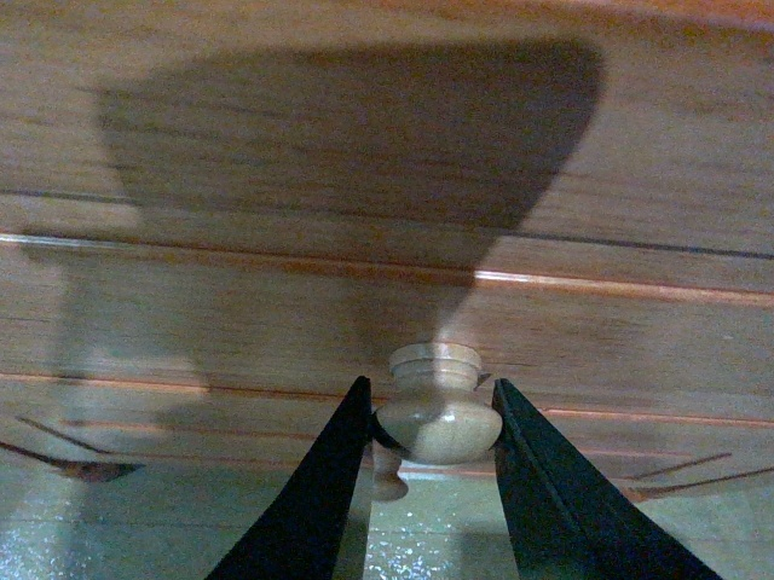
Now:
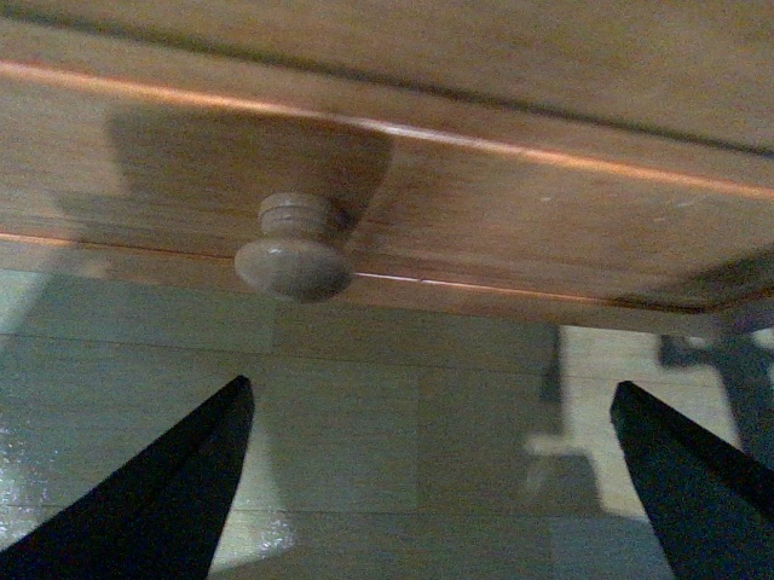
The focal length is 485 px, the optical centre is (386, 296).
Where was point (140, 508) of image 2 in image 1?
on the gripper
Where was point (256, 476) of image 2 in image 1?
out of view
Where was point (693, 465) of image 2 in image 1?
on the gripper
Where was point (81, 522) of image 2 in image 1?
on the gripper
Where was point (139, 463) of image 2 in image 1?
on the gripper
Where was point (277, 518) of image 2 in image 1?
out of view
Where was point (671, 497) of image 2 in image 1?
on the gripper
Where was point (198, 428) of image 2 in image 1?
on the gripper
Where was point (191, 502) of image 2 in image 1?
on the gripper
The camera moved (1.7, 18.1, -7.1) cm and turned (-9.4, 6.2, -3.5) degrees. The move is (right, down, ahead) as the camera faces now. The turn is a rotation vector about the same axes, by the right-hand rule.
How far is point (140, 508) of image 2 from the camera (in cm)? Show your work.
In image 1: it moves with the camera, so can't triangulate
Depth ~ 6.4 cm
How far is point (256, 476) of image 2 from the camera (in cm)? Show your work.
In image 1: out of view, so can't triangulate
Depth ~ 34.5 cm
